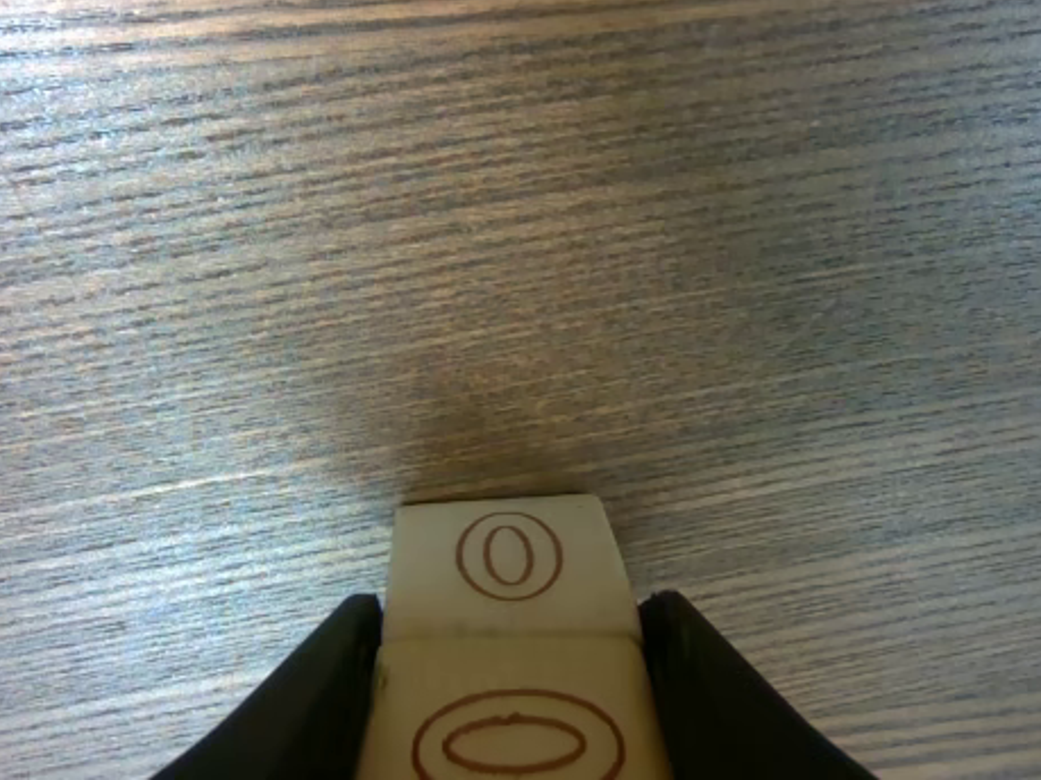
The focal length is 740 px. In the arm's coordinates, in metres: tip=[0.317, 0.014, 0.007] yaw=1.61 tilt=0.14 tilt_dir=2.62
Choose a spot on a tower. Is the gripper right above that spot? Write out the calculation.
Tower: at (502, 558)
Going straight down, the gripper lands at: (504, 544)
Error right in the image: about -0.001 m
Error up in the image: about 0.010 m
Image right, in the arm's axes = (cos(yaw), sin(yaw)) = (cos(1.61), sin(1.61)) = (-0.039, 0.999)
Image up, in the arm's axes = (-sin(yaw), cos(yaw)) = (-0.999, -0.039)
Move = error right * image right + error up * image up = -0.001 * (-0.039, 0.999) + 0.010 * (-0.999, -0.039) = (-0.010, -0.001) m
New position = tip + move = (0.317, 0.014) + (-0.010, -0.001) = (0.307, 0.013) m
Distance to move = sqrt((-0.010)^2 + (-0.001)^2) = 0.010 m
Lined up (within 0.02 m)? 0.010 < 0.02, so yes
